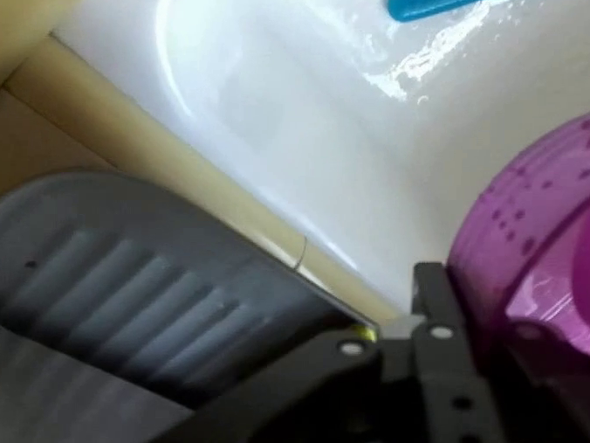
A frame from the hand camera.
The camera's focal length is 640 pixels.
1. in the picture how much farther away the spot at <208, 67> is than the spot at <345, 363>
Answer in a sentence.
Behind the spot at <345, 363>, at a greater camera distance, sits the spot at <208, 67>, by 6.8 inches.
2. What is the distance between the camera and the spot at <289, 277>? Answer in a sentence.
From the viewpoint of this photo, the spot at <289, 277> is 9.4 inches away.
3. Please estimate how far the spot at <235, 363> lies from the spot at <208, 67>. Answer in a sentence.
Measured point to point, the spot at <235, 363> and the spot at <208, 67> are 5.1 inches apart.
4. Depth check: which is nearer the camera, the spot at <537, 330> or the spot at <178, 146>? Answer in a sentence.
Checking the spot at <537, 330> against the spot at <178, 146>, the one with less depth is the spot at <537, 330>.
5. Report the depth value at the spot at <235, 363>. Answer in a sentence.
From the lens, the spot at <235, 363> is about 10.5 inches away.
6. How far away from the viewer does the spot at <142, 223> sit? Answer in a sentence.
The distance between the camera and the spot at <142, 223> comes out to 8.6 inches.
